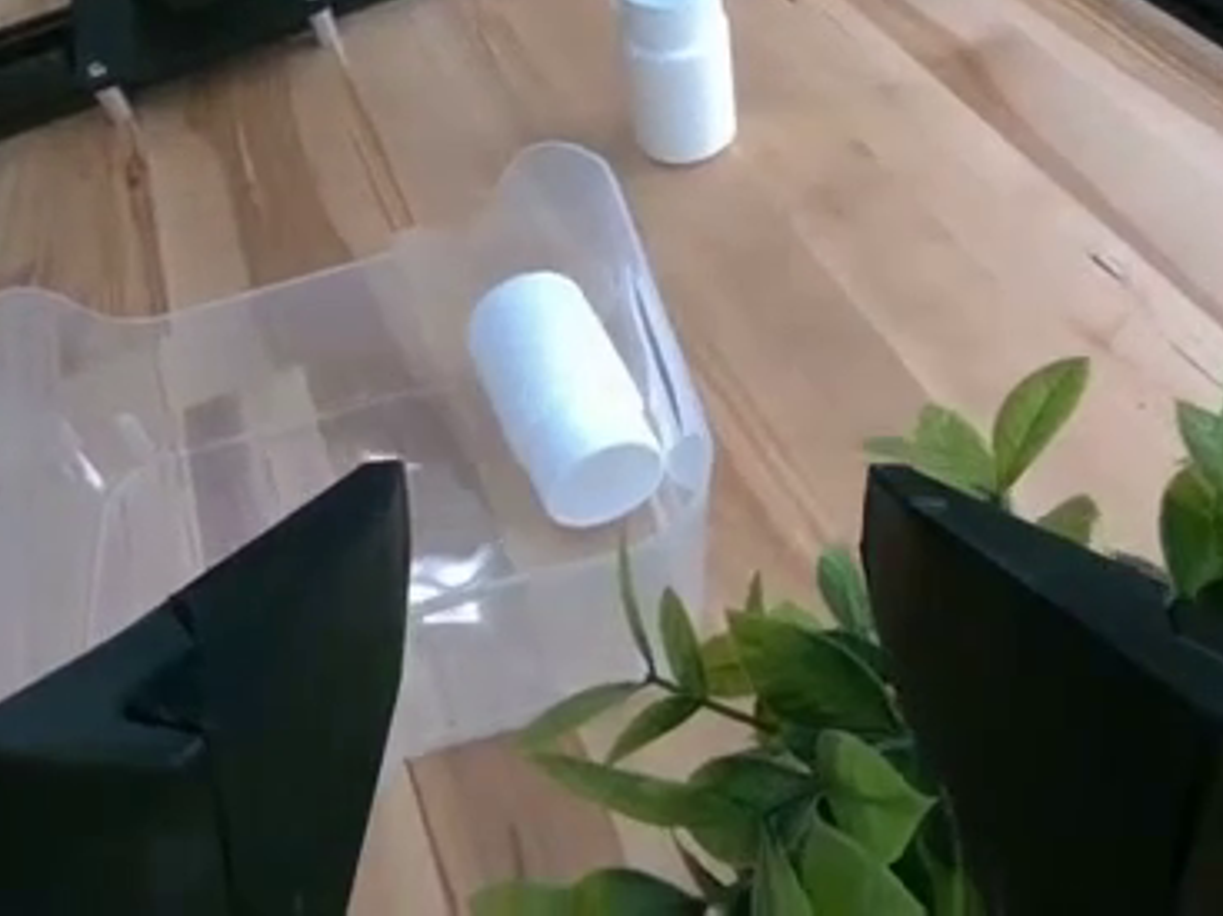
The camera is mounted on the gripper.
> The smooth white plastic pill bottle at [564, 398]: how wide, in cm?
roughly 4.0 centimetres
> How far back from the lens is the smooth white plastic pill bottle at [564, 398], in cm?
roughly 30.0 centimetres
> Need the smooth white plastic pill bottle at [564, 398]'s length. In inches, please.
roughly 3.1 inches
